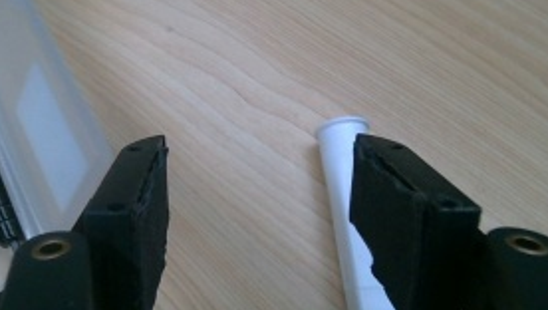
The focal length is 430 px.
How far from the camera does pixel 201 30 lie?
252 mm

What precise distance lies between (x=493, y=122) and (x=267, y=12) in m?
0.143

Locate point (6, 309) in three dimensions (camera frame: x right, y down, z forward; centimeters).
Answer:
(-3.4, 2.0, 5.2)

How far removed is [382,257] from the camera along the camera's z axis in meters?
0.088

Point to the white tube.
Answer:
(342, 179)

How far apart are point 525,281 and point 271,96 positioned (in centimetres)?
18.5

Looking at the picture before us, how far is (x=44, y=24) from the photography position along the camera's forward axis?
0.784 feet

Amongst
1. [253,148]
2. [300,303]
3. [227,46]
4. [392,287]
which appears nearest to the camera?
[392,287]

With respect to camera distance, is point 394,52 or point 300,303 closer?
point 300,303

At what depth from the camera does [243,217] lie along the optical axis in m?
0.208

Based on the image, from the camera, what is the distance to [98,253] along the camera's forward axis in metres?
0.069

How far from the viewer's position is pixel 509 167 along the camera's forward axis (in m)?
0.241

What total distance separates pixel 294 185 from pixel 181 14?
12.6 cm

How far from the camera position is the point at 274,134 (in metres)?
0.230

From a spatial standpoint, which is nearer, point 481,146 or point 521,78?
point 481,146

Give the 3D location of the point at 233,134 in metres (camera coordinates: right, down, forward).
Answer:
(-0.022, -0.011, 0.226)

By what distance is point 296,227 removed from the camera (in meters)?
0.210

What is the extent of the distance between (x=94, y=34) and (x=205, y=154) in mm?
102
